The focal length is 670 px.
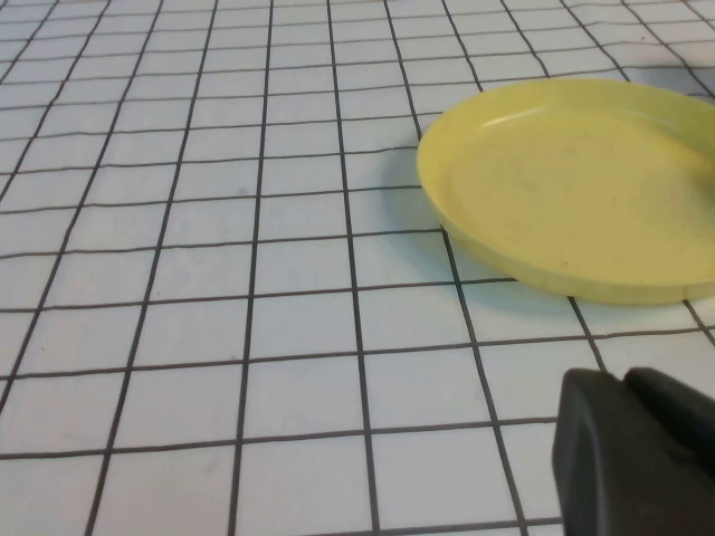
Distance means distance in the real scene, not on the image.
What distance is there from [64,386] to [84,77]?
11.63 inches

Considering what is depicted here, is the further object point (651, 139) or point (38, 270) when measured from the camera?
point (651, 139)

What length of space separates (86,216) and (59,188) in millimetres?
37

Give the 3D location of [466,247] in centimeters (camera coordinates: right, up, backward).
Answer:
(5.2, 1.4, -31.1)

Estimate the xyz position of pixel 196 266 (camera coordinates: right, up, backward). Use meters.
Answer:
(-0.077, 0.005, -0.332)

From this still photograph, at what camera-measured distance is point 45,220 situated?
36.6cm

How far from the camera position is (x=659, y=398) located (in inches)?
3.77

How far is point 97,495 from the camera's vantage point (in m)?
0.243

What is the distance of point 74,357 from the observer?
0.291 metres

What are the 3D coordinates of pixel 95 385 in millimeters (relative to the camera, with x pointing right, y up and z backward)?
(-106, -45, -280)

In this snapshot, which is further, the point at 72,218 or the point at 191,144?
the point at 191,144

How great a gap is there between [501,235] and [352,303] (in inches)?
3.30

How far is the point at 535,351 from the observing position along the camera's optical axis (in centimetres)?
27.9

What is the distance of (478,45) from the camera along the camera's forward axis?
1.633 feet

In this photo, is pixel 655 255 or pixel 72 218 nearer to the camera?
pixel 655 255

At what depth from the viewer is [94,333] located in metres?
0.302

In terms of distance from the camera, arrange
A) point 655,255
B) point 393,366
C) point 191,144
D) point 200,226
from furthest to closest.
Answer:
1. point 191,144
2. point 200,226
3. point 655,255
4. point 393,366

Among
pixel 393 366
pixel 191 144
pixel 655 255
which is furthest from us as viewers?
pixel 191 144

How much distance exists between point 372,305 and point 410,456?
0.260 ft

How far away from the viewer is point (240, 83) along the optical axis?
475 millimetres

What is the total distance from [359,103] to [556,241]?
17.9 cm

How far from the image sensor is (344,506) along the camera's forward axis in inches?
9.20

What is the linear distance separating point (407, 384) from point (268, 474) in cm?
6.5
